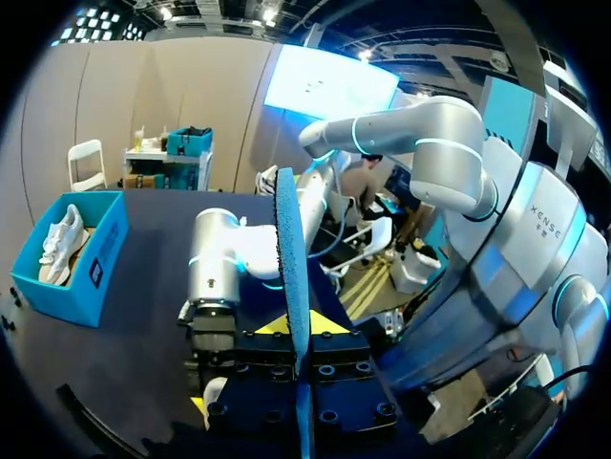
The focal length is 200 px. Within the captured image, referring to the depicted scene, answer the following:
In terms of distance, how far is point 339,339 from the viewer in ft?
0.261

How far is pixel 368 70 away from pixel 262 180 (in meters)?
1.300

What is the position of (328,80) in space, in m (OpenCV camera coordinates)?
(0.208, -1.272, 1.314)

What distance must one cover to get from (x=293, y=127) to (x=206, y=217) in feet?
6.074

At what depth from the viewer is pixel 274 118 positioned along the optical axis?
1.795 metres

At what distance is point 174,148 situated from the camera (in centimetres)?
119.7

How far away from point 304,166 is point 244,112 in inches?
34.97

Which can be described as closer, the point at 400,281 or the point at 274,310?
the point at 274,310

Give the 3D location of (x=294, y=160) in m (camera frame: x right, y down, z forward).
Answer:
(-0.101, -0.801, 2.086)

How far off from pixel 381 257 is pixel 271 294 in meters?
2.119

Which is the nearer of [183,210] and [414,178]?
[414,178]

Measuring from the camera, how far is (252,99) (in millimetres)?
1681

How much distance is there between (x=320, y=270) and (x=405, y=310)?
0.869 meters

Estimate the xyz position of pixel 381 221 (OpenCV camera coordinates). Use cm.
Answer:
(49.2, -8.2, 121.5)

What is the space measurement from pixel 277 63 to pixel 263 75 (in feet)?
0.910

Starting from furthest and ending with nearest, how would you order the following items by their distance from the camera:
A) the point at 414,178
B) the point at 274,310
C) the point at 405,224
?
the point at 405,224 → the point at 274,310 → the point at 414,178

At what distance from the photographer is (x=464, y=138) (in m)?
0.189

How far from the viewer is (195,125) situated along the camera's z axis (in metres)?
1.733

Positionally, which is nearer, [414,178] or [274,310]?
[414,178]

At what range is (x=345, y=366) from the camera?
0.070 m

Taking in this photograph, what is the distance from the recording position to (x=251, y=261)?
13.31 inches

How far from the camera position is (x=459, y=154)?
202 millimetres

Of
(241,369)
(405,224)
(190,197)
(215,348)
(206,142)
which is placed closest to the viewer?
(241,369)
